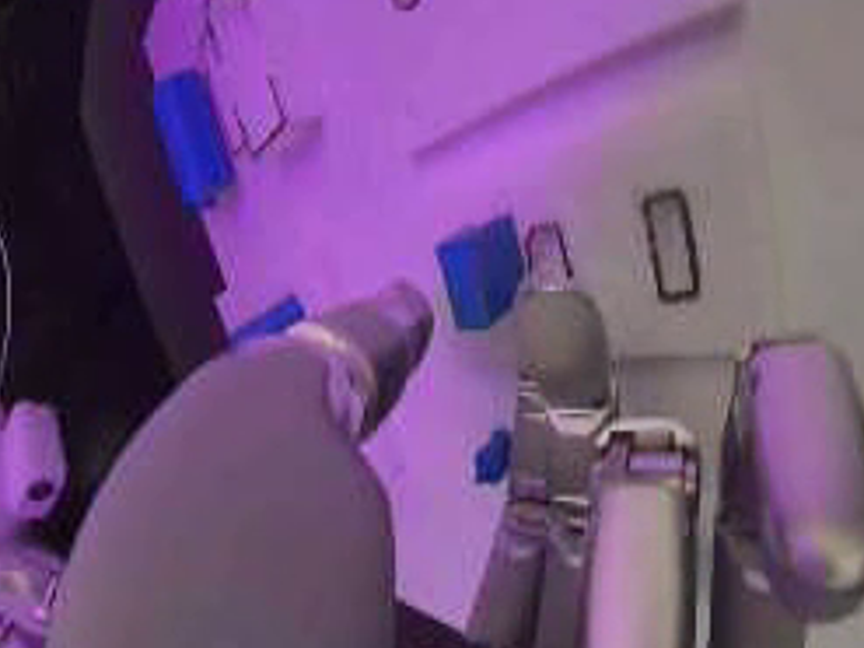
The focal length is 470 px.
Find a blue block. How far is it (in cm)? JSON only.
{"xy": [187, 117], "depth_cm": 21.7}
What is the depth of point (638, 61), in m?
0.102
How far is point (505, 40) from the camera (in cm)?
11.5
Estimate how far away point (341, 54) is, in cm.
15.6
